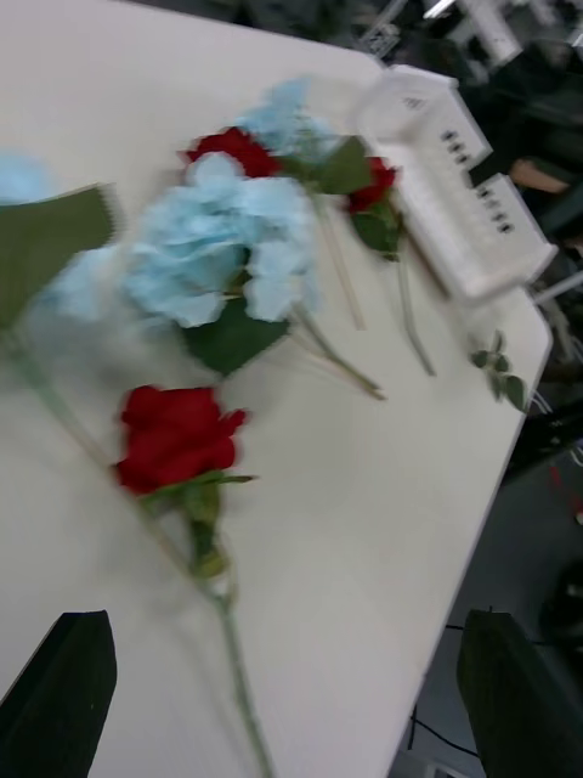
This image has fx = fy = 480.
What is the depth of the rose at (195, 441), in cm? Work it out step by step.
Real size ~ 6.5 cm
Opposite edges: (126, 439), (233, 443)
Size in the image = sqrt((233 - 126)**2 + (443 - 439)**2) = 107 px
Depth = focal length * real size / size in the image = 480 * 6.5 / 107 = 29.2 cm
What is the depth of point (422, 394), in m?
0.603
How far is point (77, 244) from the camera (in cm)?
25.7
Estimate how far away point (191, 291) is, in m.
0.348
